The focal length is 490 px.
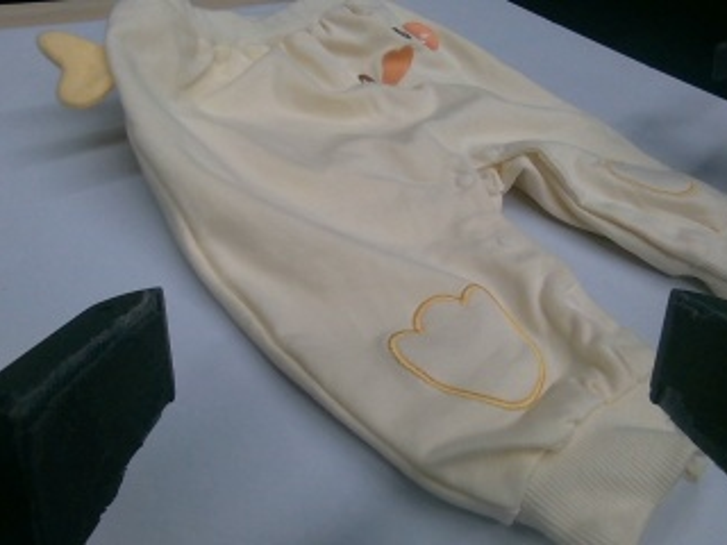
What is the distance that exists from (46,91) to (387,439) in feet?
0.896

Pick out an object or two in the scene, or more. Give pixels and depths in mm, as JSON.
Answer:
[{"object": "trousers", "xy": [410, 248], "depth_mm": 234}]

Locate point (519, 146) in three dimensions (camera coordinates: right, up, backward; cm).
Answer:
(9.0, 7.3, -28.4)

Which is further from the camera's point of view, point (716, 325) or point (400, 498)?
point (400, 498)

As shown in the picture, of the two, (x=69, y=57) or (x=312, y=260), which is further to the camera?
(x=69, y=57)

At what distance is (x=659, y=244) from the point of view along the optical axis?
0.262 m

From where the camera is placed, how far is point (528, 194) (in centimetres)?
30.0

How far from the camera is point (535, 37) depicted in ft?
1.733

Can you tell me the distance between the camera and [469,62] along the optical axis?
0.386 metres

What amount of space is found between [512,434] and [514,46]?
45.1 cm

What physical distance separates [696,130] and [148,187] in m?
0.453

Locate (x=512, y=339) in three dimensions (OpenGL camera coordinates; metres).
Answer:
(0.060, -0.027, -0.197)

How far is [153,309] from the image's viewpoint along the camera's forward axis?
78 millimetres

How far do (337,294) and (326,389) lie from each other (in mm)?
43

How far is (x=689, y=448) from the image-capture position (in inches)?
6.21

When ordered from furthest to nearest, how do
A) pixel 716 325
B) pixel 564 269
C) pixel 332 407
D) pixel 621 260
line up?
pixel 621 260 → pixel 564 269 → pixel 332 407 → pixel 716 325

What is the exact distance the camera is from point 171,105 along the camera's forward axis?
261mm

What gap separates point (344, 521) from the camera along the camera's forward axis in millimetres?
151
